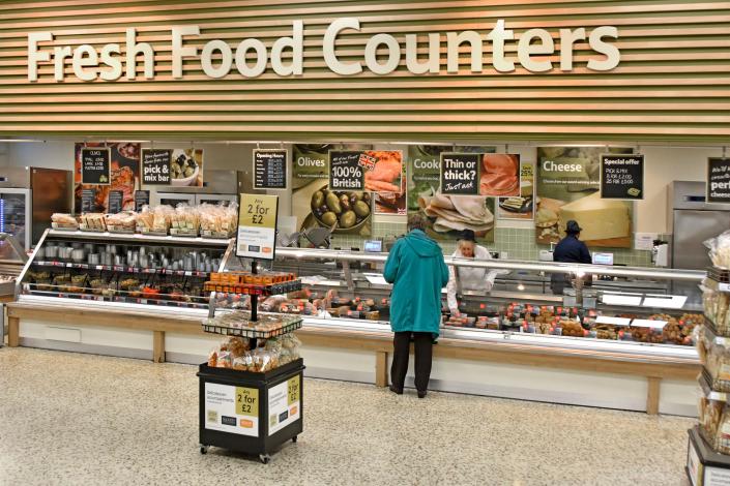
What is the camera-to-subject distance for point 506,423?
190 inches

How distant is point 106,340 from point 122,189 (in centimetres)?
532

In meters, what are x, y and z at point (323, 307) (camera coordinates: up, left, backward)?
(-0.62, 0.40, -6.18)

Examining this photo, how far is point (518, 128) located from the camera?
5.59 meters

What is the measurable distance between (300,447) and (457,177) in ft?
9.91

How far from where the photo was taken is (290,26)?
614 cm

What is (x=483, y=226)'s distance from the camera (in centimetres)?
977

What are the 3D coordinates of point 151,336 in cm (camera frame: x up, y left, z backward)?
(-95, 217, -652)

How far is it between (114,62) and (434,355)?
444cm

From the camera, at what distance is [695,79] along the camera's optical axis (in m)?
5.21

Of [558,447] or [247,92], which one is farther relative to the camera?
[247,92]

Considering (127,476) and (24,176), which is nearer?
(127,476)

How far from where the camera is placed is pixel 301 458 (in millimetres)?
4129

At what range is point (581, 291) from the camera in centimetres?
574

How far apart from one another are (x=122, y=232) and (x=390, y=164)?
2.96 m

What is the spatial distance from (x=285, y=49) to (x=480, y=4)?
1889 millimetres

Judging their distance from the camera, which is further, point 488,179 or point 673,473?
point 488,179

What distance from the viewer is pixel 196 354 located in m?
6.36

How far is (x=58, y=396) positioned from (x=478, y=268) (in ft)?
12.5

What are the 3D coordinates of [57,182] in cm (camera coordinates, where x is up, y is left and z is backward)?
(95, 485, -1010)

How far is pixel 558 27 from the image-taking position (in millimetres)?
5477

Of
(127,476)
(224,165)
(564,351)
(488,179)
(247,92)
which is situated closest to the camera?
(127,476)

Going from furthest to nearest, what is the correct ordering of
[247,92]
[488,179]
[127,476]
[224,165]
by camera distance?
[224,165] > [488,179] > [247,92] > [127,476]
